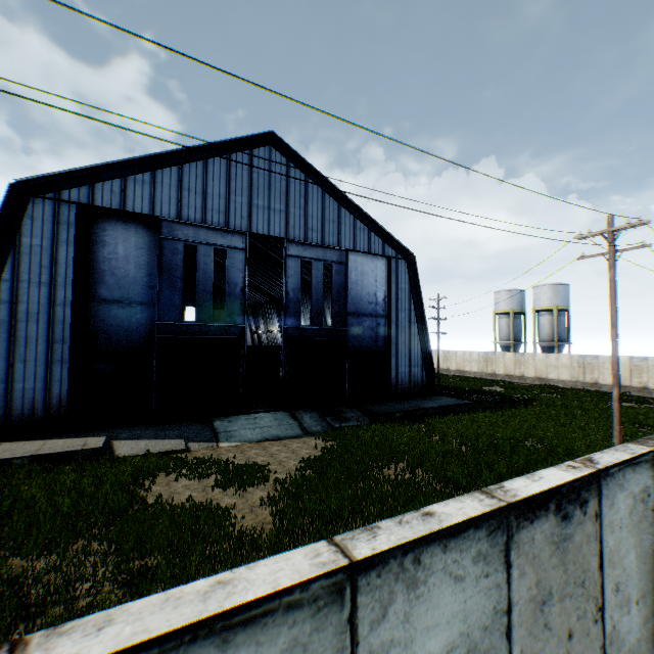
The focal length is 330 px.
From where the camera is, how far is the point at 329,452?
1351 cm

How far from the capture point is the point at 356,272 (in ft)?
75.4

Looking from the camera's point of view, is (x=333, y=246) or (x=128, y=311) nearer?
(x=128, y=311)

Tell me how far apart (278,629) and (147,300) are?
60.5ft

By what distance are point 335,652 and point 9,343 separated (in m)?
18.7

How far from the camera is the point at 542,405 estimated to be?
24.7 meters

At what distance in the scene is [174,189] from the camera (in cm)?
1748

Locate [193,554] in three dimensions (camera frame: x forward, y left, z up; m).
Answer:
(7.14, 2.91, -4.96)

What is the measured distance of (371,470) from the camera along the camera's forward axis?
1173cm

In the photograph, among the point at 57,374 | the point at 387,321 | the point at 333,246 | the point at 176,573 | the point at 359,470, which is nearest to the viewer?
the point at 176,573

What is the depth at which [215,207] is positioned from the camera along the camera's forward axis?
1848cm

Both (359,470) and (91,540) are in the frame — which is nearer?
(91,540)

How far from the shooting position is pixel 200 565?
6520mm

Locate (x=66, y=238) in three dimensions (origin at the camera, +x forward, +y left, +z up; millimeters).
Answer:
(15203, 12091, 4110)

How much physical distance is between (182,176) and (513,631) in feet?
67.8

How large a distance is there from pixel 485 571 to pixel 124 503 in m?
10.3

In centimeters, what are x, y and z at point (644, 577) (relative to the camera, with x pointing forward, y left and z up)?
(304, -295, -233)

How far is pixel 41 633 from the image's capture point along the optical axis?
3.74ft

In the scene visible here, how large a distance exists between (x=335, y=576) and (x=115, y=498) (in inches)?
426

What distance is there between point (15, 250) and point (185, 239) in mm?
6971

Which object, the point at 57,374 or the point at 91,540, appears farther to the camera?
the point at 57,374

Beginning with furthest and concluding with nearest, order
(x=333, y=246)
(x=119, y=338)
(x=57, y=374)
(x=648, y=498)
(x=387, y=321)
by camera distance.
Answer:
(x=387, y=321)
(x=333, y=246)
(x=119, y=338)
(x=57, y=374)
(x=648, y=498)

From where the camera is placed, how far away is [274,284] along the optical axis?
45.5m
